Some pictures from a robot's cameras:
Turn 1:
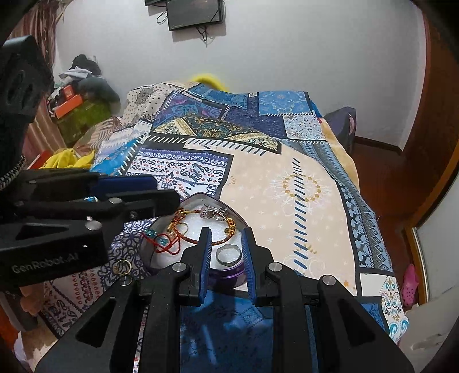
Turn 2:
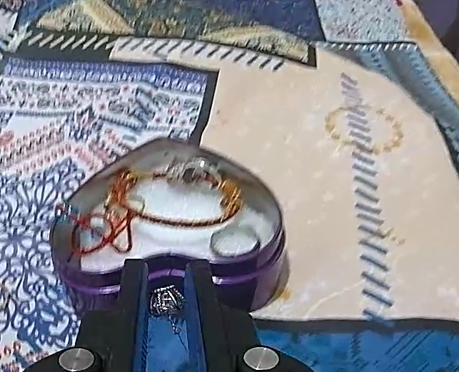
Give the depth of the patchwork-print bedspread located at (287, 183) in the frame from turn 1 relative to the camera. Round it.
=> The patchwork-print bedspread located at (287, 183) in the frame from turn 1 sits about 23 centimetres away.
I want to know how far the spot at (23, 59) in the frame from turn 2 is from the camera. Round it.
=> Depth: 32 centimetres.
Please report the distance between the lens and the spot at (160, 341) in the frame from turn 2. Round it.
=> It's about 17 centimetres away.
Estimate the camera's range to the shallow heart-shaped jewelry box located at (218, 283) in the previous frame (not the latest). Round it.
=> About 13 centimetres.
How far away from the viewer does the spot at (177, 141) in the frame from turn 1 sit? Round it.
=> It's about 30 centimetres away.
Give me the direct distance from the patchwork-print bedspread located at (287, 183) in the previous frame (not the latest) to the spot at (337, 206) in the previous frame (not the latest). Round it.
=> It comes to 8 centimetres.
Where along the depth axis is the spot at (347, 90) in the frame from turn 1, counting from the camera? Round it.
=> 101 centimetres from the camera.
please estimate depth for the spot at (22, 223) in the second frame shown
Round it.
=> Somewhere near 22 centimetres.
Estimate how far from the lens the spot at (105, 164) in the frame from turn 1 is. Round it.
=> 27 centimetres from the camera.
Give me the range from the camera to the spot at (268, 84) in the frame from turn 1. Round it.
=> Depth: 116 centimetres.
